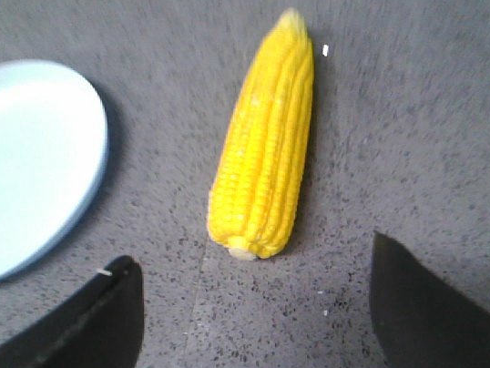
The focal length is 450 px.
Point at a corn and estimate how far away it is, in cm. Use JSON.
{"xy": [254, 193], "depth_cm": 23.9}
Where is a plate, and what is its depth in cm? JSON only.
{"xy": [35, 125], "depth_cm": 35.4}
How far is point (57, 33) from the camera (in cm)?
40.6
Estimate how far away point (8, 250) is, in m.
0.301
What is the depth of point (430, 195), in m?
0.267
